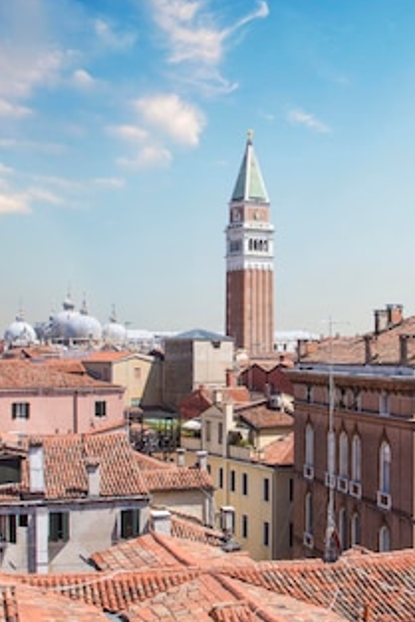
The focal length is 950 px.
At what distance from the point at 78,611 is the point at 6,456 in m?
11.5

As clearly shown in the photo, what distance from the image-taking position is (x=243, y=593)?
12868 millimetres

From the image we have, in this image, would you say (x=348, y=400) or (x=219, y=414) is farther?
(x=219, y=414)

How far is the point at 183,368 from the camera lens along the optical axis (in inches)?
2694

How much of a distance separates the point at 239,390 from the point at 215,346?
1764 centimetres

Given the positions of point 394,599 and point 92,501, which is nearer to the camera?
point 394,599

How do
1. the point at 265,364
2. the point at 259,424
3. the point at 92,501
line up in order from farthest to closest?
the point at 265,364, the point at 259,424, the point at 92,501

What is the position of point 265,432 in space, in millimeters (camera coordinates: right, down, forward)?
(2322, 4876, 38292)

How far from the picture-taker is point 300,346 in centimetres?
3931

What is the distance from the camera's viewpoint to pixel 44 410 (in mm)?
41880

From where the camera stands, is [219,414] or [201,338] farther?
[201,338]

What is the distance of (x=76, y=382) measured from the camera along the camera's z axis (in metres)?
43.1

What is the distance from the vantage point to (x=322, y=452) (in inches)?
1285

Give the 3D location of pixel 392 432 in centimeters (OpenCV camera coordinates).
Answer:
(534, 352, 2738)

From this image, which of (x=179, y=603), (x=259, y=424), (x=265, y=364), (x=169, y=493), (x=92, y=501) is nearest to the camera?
(x=179, y=603)

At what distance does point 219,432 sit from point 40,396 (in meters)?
8.06

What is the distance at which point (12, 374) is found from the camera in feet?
139

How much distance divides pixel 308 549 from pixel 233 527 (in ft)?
16.3

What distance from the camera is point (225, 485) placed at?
39.1m

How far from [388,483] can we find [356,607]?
1370 cm

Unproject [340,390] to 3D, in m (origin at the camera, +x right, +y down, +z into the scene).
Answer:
(4.34, 2.61, 30.97)

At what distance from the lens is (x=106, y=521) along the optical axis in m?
22.8

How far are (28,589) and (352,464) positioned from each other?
18.3 m
